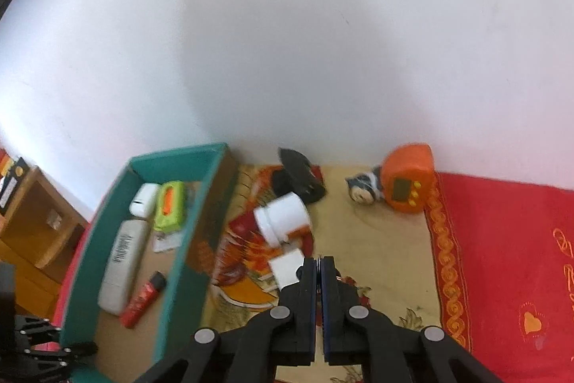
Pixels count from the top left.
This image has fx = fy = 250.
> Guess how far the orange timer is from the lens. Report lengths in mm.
206
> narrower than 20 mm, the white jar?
No.
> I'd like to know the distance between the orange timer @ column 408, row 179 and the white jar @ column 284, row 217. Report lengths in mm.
115
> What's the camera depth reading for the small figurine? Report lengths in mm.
232
